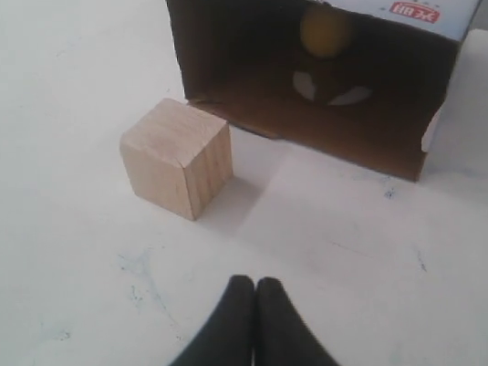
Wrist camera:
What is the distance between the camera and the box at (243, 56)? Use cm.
50.4 cm
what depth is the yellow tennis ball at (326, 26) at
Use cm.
47.8 cm
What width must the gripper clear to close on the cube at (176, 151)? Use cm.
9.2 cm
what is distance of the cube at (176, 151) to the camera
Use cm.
32.5 cm
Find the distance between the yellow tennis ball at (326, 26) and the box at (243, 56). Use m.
0.095 m
